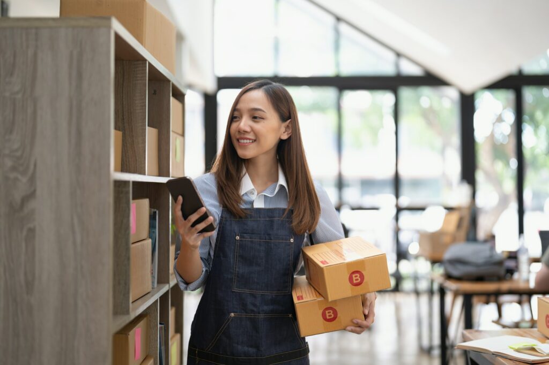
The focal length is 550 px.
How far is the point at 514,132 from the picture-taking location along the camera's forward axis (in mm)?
7805

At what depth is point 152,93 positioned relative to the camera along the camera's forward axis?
1.98 metres

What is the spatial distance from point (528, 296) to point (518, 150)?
490cm

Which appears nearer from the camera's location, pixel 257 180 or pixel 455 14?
pixel 257 180

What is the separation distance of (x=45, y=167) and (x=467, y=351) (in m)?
1.51

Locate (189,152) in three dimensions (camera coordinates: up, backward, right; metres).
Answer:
(0.44, -7.83, -1.22)

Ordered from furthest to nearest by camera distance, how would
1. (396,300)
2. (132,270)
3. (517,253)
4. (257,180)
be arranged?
(396,300)
(517,253)
(257,180)
(132,270)

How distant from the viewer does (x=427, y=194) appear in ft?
25.6

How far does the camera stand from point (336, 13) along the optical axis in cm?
792

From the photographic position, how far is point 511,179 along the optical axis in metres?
7.77

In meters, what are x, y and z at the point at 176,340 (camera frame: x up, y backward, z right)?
(-0.65, -2.23, -0.40)

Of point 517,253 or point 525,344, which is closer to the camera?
point 525,344

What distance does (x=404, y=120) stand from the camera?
7.90 meters

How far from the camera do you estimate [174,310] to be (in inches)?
90.6

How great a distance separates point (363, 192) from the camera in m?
7.84

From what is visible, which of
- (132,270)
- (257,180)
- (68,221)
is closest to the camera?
(68,221)

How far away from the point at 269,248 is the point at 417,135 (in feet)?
21.6

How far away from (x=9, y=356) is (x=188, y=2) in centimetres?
509

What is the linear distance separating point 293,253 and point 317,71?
21.2 ft

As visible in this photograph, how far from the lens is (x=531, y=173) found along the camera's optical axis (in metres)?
7.78

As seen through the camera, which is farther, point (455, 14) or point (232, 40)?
point (232, 40)

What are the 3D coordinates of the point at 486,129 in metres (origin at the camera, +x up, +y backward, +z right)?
(0.77, -7.85, 3.05)

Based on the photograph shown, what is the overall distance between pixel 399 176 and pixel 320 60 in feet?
6.69
